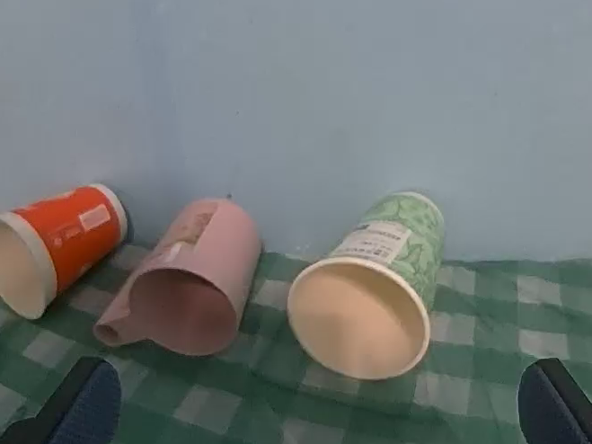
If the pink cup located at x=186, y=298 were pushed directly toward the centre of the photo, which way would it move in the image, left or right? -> Right
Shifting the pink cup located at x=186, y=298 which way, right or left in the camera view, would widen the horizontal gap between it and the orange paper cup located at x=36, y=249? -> Right
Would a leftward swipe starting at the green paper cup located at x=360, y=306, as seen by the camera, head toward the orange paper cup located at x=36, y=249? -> Yes
